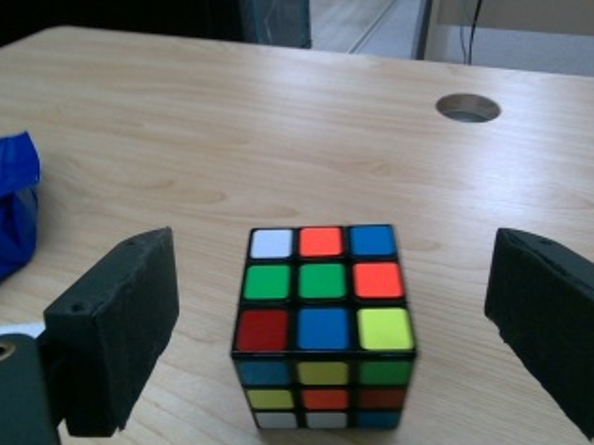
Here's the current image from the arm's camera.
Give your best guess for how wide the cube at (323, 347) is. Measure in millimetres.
Approx. 54 mm.
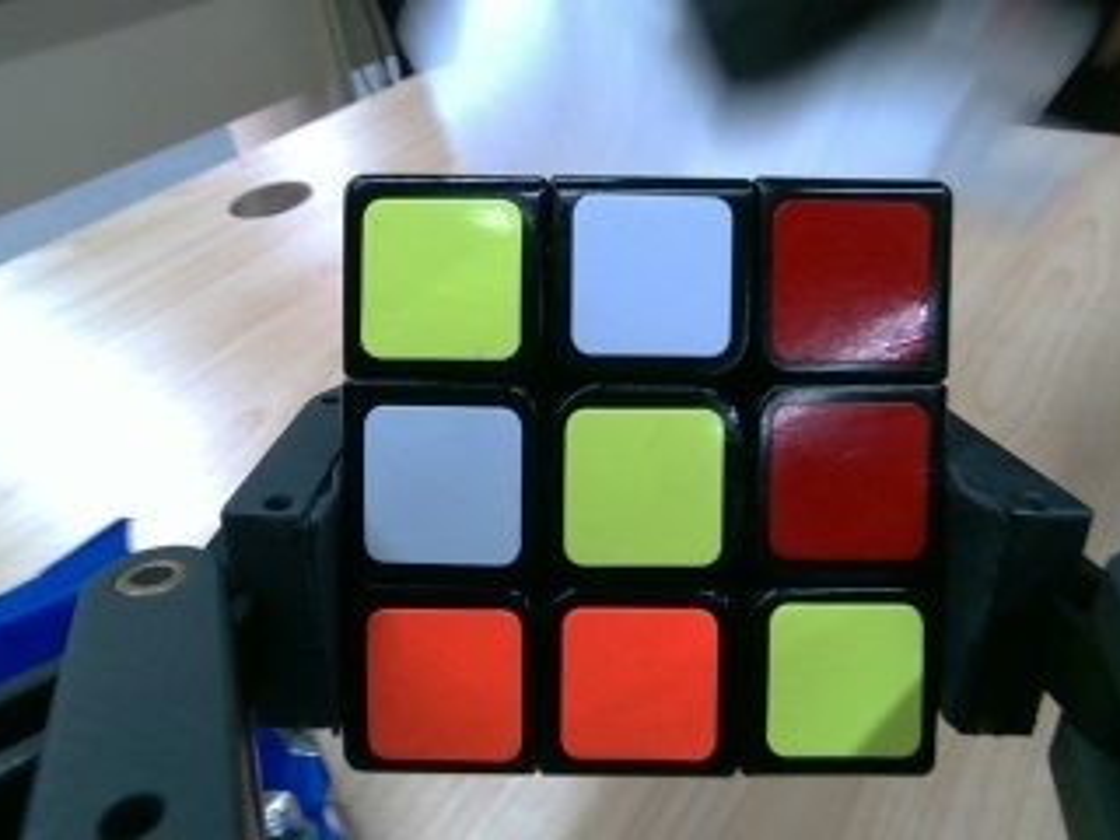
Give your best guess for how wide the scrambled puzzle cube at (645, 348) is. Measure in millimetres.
Approx. 62 mm.
